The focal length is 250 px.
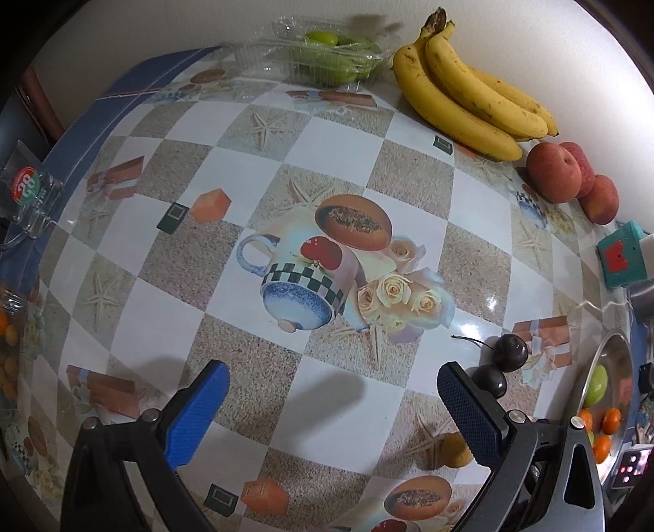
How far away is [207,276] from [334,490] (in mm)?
160

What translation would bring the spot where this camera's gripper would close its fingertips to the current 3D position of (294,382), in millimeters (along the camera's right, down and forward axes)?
(-21, 20, 8)

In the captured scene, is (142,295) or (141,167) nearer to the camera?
(142,295)

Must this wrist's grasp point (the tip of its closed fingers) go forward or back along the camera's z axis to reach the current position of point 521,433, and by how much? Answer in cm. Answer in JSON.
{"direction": "back", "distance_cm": 7.6}

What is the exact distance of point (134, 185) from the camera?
6.33 inches

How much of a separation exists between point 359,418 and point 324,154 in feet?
0.623

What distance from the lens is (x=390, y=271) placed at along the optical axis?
16.0 cm

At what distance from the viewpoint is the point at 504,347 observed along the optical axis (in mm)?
139

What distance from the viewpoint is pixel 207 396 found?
85 millimetres

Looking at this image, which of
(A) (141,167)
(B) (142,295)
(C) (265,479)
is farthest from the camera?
(A) (141,167)

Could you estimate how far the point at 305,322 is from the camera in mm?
148

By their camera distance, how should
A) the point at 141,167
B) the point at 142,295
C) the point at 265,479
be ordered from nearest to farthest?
the point at 265,479
the point at 142,295
the point at 141,167

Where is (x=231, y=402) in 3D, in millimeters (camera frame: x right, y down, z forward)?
(-60, 68, 131)

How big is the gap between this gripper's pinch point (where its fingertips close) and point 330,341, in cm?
1.6

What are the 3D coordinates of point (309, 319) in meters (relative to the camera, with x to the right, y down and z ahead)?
(-0.013, 0.019, 0.148)

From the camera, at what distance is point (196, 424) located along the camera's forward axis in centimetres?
7.3

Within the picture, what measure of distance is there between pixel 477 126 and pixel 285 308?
0.795 ft

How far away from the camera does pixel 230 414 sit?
12.9 centimetres

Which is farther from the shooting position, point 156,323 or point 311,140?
point 311,140

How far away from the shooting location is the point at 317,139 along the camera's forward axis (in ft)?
0.595

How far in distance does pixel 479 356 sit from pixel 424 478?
3.70 inches

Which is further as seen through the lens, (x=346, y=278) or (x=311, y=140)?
(x=311, y=140)

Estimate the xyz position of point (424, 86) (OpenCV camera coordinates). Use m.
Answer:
(0.091, -0.198, 0.174)

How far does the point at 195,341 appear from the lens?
0.452 feet

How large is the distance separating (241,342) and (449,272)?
0.478 feet

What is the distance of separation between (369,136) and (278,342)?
0.180 metres

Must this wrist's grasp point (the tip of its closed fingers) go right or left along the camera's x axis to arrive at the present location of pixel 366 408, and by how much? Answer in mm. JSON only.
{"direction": "right", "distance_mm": 21}
